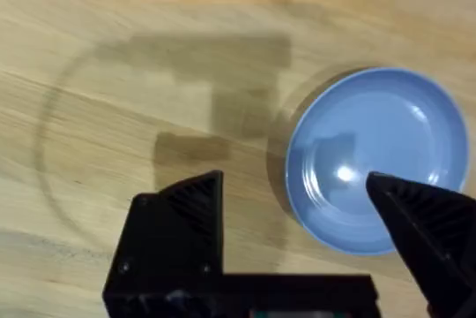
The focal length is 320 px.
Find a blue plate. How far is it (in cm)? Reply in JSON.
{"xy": [381, 124], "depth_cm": 30.8}
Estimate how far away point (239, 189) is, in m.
0.311
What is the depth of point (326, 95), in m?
0.283
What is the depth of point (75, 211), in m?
0.301
